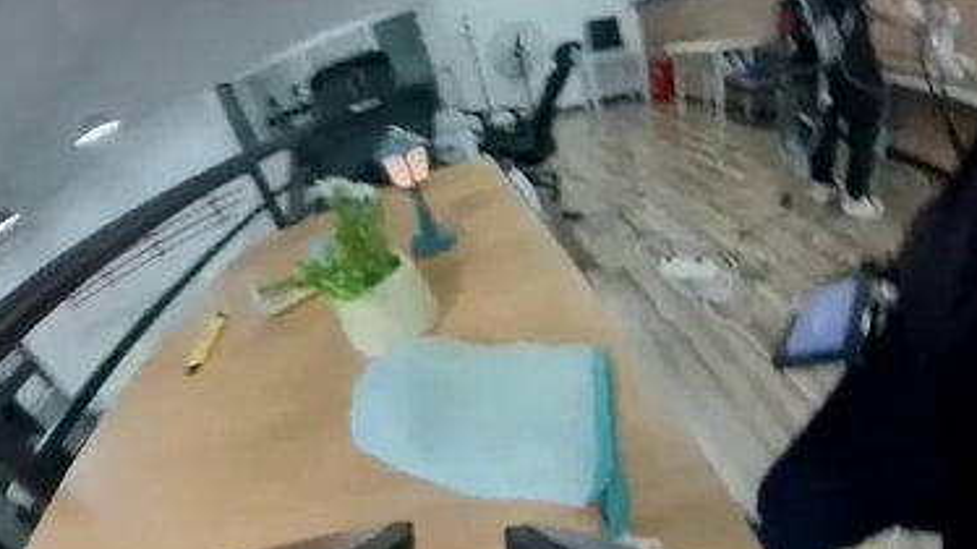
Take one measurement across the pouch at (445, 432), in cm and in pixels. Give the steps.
True size ≈ 17.8 cm
Edge pixels: (350, 426), (618, 443)
Apparent size = sqrt((618 - 350)^2 + (443 - 426)^2) = 269 px
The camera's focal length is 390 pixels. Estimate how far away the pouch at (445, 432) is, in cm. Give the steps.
Distance from the camera = focal length * true size / apparent size = 390 * 17.8 / 269 = 25.8 cm
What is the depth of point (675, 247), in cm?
177.0
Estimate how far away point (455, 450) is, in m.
0.24
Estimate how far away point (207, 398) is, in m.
0.48
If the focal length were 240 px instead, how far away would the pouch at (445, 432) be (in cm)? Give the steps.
Distance from the camera = focal length * true size / apparent size = 240 * 17.8 / 269 = 15.9 cm
